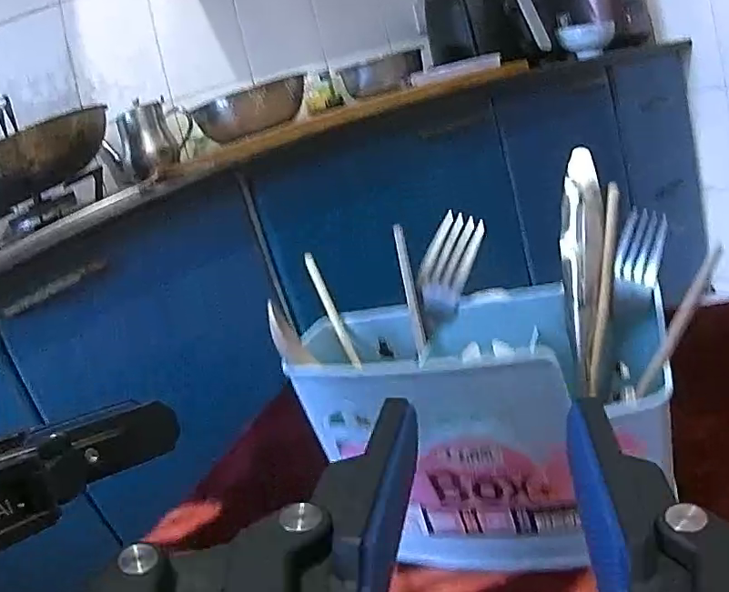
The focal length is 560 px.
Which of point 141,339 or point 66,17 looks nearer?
point 141,339

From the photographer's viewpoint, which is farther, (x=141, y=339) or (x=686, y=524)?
(x=141, y=339)

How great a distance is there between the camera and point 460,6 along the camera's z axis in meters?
1.122

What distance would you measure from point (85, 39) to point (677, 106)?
4.840 ft

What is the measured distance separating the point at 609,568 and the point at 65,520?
0.777 metres

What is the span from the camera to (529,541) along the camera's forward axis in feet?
0.894

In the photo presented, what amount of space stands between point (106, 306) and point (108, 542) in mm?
330

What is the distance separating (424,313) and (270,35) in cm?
112.5

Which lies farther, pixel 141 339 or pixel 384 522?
pixel 141 339

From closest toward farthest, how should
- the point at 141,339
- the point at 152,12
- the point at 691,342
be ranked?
the point at 691,342 < the point at 141,339 < the point at 152,12

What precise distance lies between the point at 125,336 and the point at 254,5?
87.8 centimetres

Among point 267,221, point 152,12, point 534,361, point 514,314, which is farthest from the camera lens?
point 152,12

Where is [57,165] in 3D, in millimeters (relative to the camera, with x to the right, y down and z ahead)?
(-481, -186, 749)

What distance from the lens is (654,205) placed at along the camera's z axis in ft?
4.131

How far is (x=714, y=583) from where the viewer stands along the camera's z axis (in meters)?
0.056

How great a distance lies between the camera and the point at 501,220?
979 millimetres

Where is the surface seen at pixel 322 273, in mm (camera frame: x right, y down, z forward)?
(-61, -32, 808)

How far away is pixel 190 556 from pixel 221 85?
124.0 centimetres

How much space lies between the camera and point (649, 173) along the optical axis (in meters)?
1.227

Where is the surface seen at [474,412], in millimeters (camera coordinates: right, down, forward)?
(48, 53, 244)

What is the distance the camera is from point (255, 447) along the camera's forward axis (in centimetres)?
49.9

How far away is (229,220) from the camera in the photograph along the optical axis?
72.5 centimetres

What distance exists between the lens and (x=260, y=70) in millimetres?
1215
